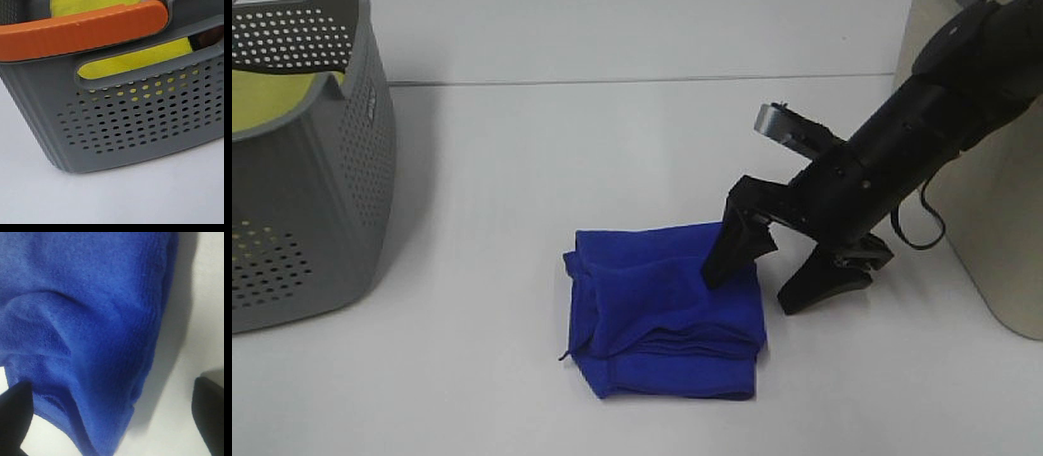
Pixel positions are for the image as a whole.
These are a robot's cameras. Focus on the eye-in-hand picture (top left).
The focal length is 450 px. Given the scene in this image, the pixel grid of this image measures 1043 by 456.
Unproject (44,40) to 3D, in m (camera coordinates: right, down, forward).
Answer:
(-0.043, -0.045, 0.282)

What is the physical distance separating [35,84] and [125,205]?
0.488ft

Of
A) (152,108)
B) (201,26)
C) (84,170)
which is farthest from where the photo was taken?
(84,170)

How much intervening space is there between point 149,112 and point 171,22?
0.304ft

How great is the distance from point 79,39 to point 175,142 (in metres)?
0.161

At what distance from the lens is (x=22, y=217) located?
417mm

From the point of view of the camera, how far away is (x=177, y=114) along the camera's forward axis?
37.5 centimetres

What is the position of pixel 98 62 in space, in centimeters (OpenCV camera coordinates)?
(-1.1, -4.1, 37.5)

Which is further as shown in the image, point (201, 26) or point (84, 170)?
point (84, 170)

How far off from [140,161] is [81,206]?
0.225 feet

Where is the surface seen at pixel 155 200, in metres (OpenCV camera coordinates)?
(0.039, 0.080, 0.397)

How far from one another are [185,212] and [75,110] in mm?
132

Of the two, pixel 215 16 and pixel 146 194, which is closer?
pixel 215 16

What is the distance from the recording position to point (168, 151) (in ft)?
1.355

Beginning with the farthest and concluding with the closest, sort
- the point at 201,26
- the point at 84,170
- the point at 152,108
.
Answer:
the point at 84,170 → the point at 152,108 → the point at 201,26

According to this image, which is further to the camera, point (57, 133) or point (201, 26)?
point (57, 133)

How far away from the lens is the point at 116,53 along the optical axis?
0.303m

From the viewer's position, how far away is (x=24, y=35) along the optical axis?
27.9cm

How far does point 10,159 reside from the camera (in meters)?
0.466

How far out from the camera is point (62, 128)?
363 millimetres

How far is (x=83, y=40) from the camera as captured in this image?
0.285 meters

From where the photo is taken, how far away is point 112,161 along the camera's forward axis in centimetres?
41.2

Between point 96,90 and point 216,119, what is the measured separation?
0.404 ft
